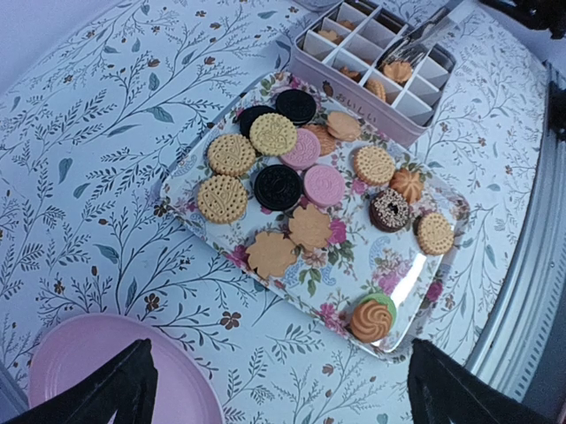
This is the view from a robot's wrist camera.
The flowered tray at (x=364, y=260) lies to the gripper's right.
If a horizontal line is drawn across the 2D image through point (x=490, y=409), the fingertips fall above it.
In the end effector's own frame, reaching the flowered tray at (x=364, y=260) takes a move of 8.3 cm to the right, 8.5 cm down and 17.9 cm forward.
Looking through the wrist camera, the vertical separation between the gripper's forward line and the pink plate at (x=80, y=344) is 12.2 cm down.
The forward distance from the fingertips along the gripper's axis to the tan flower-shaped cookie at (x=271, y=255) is 16.1 cm.
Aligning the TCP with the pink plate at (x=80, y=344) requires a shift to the left.
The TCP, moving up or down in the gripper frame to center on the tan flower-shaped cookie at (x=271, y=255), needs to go 6.6 cm down.
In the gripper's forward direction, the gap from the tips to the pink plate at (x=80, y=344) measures 8.0 cm.
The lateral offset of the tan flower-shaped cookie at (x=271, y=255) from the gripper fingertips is 0.9 cm to the left.
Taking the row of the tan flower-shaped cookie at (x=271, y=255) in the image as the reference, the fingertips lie below it.
